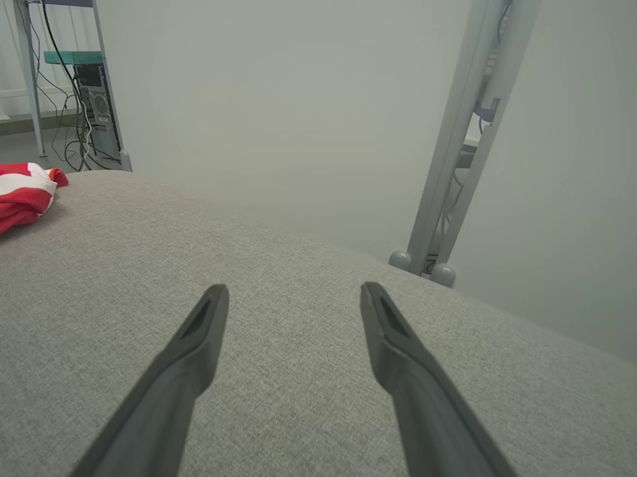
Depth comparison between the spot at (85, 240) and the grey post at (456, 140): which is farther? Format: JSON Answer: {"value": "grey post at (456, 140)"}
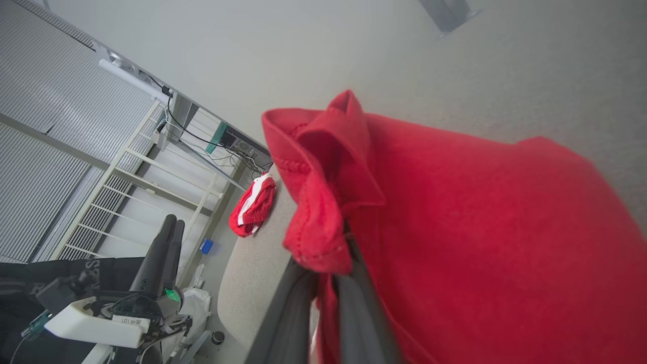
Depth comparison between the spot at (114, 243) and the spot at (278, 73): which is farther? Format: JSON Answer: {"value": "spot at (114, 243)"}
